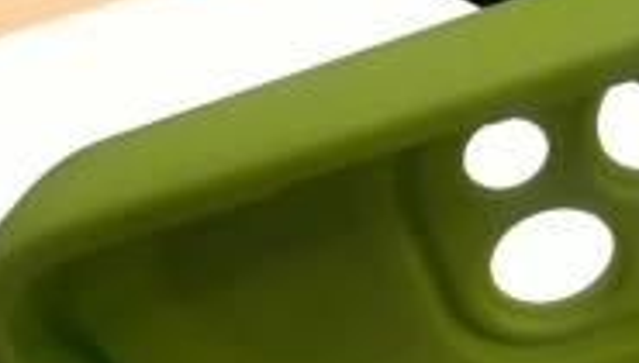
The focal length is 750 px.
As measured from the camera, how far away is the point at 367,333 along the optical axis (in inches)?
3.01

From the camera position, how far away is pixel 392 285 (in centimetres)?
7.4

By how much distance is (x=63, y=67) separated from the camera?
37.9 centimetres

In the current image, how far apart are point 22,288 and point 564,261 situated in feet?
0.914

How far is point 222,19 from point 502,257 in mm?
217

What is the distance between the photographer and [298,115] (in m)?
0.059

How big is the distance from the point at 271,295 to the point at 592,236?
11.08 inches

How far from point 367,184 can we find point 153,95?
1.032 feet

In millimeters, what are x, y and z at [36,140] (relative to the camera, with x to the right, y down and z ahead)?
(-114, -16, 335)

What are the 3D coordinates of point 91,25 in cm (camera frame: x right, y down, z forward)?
(-11.2, -7.7, 41.1)

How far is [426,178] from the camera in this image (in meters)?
0.069

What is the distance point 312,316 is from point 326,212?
12 millimetres

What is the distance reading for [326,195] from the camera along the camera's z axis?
6.8cm

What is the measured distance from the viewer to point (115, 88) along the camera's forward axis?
37.1 cm

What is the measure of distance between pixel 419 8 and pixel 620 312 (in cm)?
41.0

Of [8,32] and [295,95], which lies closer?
[295,95]

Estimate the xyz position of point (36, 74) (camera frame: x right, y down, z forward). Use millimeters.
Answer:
(-126, -47, 373)

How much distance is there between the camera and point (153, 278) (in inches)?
2.82

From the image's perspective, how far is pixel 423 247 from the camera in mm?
72

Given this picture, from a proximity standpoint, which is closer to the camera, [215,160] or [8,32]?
[215,160]
